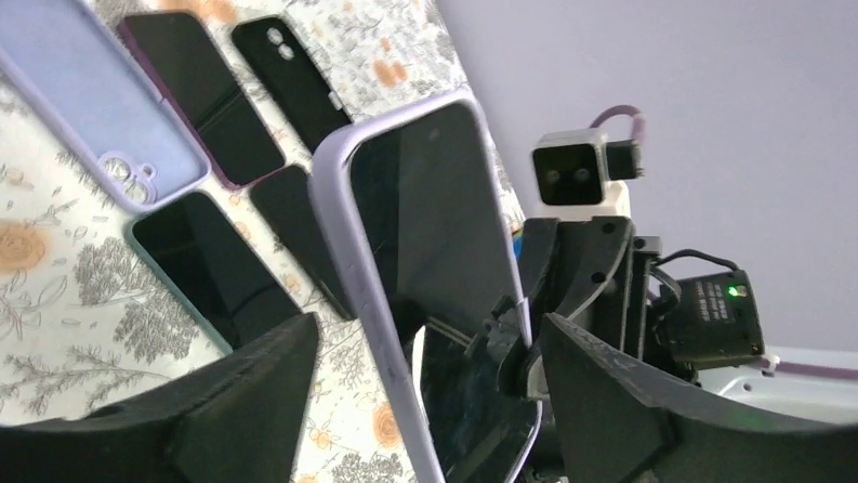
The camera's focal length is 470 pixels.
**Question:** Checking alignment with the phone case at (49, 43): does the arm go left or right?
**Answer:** left

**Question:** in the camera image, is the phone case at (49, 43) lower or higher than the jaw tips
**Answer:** Higher

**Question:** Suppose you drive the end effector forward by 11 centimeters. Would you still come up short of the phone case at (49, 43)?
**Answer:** Yes

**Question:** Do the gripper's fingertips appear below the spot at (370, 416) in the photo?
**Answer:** No

